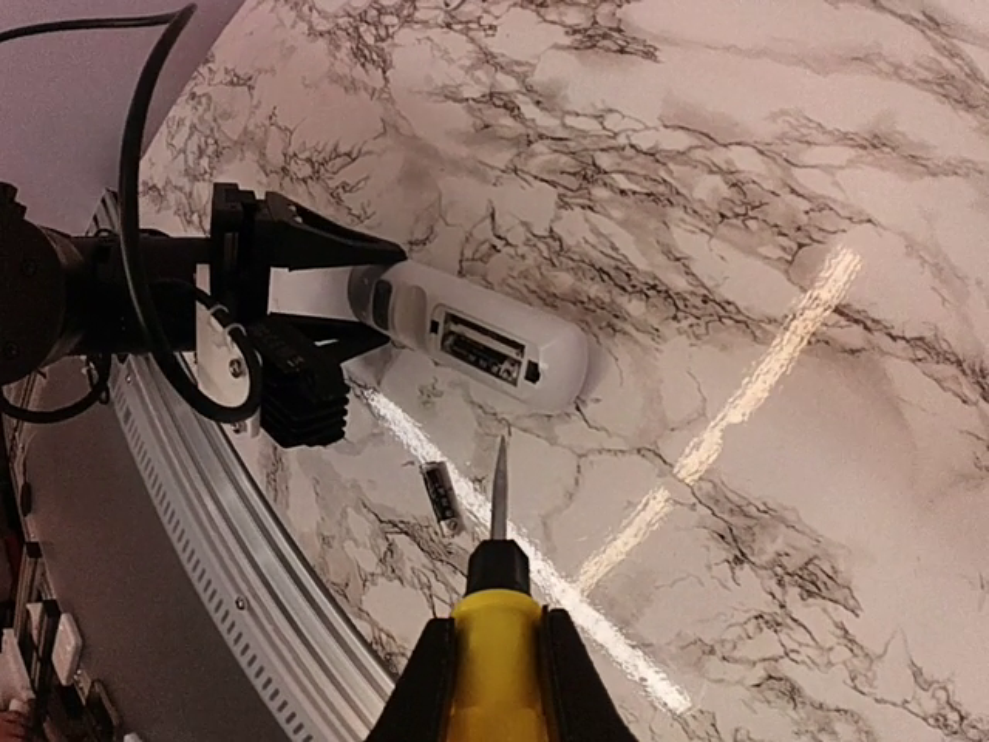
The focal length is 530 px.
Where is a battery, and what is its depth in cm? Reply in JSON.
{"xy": [435, 472], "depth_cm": 28.5}
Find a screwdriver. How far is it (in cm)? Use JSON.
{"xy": [496, 707], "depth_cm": 7.2}
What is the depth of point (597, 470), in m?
0.251
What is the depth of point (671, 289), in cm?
24.6
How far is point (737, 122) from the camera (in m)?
0.239
